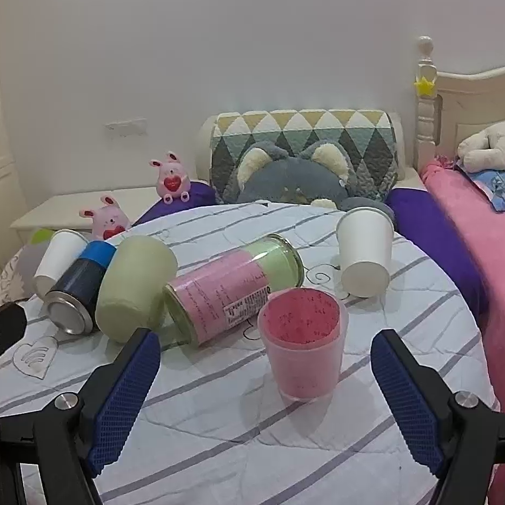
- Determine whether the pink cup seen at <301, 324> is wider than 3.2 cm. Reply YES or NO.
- YES
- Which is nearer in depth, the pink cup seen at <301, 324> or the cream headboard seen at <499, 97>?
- the pink cup
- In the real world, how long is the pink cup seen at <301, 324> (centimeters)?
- 8.7 cm
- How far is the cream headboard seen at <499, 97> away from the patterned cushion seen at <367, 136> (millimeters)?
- 603 mm
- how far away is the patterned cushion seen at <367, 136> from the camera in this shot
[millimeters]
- 1044 mm
